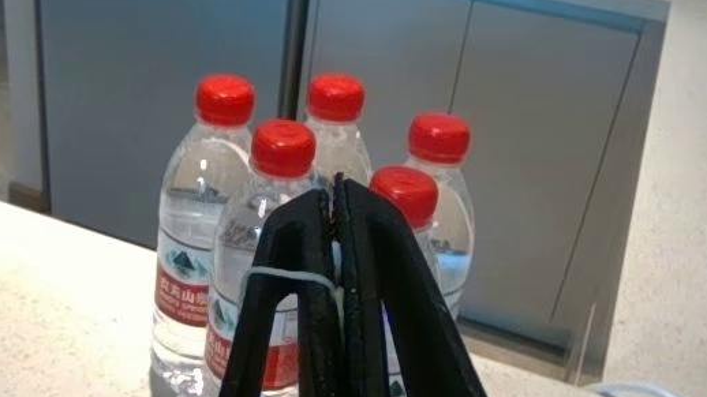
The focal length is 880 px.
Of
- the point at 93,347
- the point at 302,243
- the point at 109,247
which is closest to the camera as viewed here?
the point at 302,243

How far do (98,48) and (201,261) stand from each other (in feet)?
4.734

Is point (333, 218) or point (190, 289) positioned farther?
point (190, 289)

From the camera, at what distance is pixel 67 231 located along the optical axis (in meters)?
0.697

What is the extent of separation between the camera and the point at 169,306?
1.696ft

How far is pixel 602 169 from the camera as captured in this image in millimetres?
1621

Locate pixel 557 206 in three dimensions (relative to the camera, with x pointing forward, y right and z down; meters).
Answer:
(1.684, 0.373, 0.017)

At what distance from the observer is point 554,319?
179.8 cm

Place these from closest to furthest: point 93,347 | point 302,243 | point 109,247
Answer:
point 302,243
point 93,347
point 109,247

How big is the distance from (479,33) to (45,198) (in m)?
1.100

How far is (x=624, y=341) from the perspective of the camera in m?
0.658

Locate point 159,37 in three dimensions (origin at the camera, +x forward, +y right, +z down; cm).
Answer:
(175.2, -39.5, -32.3)

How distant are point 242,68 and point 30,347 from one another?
3.877 ft

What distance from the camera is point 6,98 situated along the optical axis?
2691mm

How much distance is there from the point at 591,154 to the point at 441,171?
1.218 metres

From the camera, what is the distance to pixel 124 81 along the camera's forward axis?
5.973 ft

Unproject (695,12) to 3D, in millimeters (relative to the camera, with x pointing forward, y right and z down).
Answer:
(1421, 518, -282)

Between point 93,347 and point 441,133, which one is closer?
point 441,133

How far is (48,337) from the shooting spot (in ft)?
1.913

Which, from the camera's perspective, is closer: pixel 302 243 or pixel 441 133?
pixel 302 243

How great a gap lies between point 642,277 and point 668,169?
21.9 cm

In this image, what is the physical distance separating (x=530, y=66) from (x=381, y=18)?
0.278 metres

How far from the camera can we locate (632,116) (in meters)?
1.563
